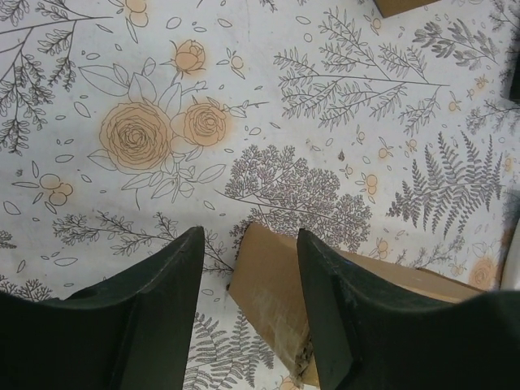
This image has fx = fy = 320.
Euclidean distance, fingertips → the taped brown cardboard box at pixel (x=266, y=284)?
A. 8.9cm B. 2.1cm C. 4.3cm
C
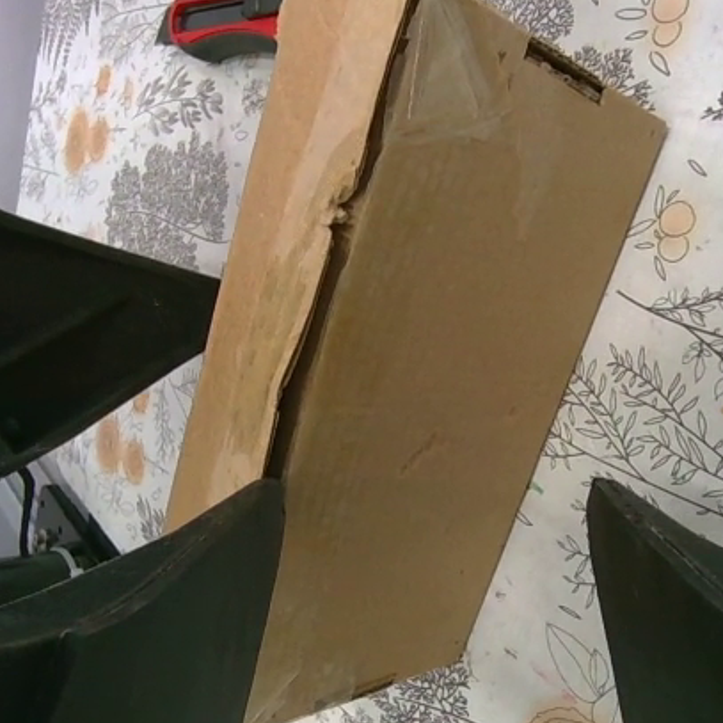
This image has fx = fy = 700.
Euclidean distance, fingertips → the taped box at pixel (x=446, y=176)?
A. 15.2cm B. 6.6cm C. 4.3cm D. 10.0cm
B
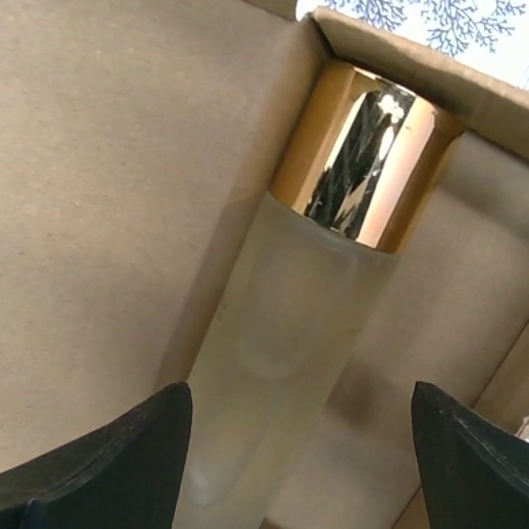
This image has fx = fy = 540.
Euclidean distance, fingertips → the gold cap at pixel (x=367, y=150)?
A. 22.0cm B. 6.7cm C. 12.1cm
B
